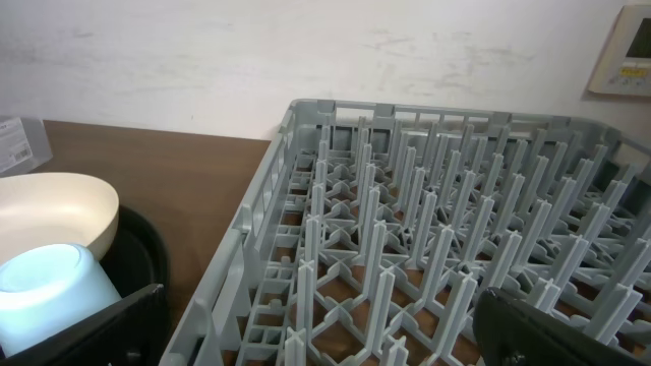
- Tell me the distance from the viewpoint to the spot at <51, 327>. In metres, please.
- 0.201 metres
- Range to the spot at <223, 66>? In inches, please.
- 23.2 inches
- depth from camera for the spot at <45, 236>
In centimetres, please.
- 36.3 centimetres
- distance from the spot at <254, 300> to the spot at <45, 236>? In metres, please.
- 0.266 metres
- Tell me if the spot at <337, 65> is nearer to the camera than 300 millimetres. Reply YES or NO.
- NO
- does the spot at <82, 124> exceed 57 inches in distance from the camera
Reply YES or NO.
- NO
